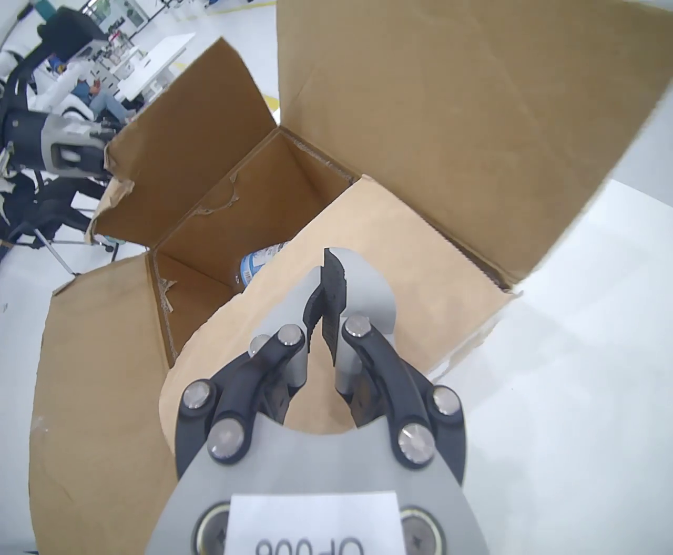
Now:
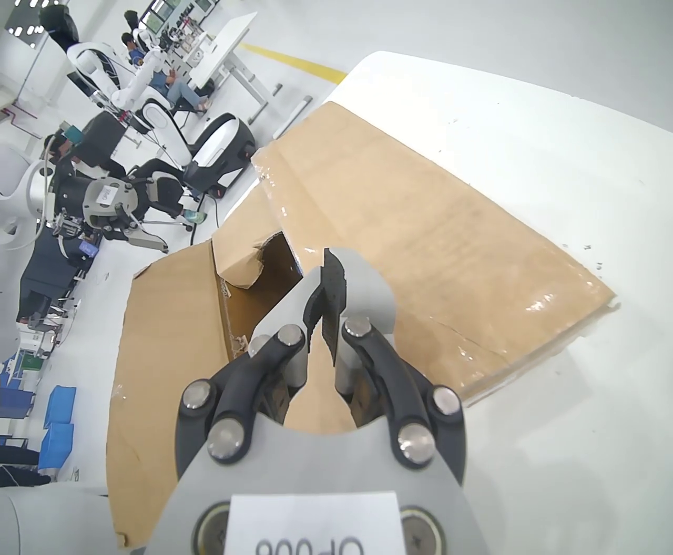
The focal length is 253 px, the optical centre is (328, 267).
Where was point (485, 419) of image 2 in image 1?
hidden
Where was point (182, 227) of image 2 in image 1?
[101, 247]
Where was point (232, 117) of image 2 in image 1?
hidden
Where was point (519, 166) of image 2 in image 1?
hidden
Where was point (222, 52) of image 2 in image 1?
[156, 68]
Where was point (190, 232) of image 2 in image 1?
[111, 253]
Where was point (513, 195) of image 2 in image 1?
hidden
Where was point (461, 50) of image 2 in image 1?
hidden
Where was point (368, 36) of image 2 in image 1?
hidden
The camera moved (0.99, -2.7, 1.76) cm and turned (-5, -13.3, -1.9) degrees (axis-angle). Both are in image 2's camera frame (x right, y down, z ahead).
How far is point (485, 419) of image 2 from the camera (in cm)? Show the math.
Same point in image 1: hidden, so can't triangulate
Depth ≈ 22.9 cm
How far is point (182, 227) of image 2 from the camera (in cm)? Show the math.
Same point in image 1: (101, 247)
Lens distortion: too large to triangulate
Depth ≈ 244.5 cm
